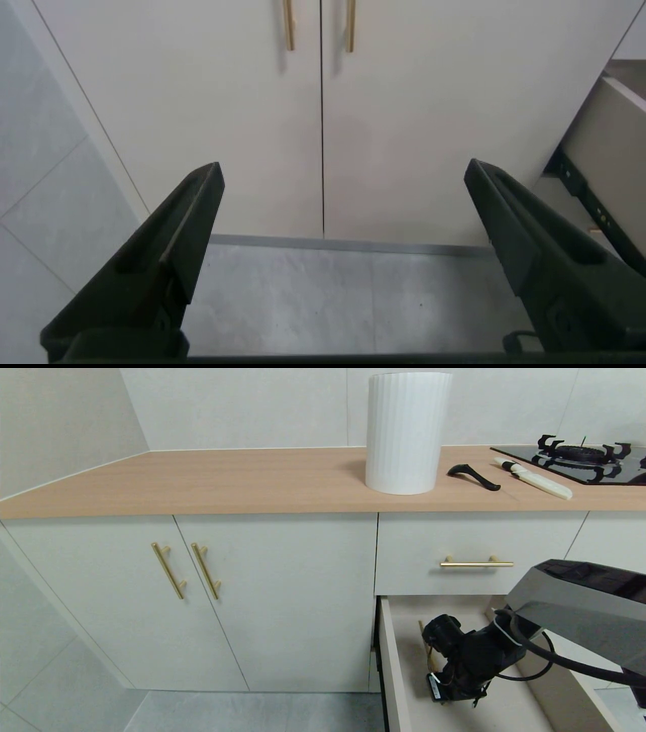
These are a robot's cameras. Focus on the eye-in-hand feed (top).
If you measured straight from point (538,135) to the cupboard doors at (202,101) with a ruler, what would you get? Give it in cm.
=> about 55.2 cm
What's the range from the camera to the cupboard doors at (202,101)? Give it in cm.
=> about 53.6 cm
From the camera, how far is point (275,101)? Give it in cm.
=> about 52.6 cm
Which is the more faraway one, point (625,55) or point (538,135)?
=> point (538,135)
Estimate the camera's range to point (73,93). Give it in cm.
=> about 54.5 cm
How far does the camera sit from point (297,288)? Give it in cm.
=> about 78.4 cm
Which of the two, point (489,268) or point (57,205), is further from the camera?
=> point (489,268)
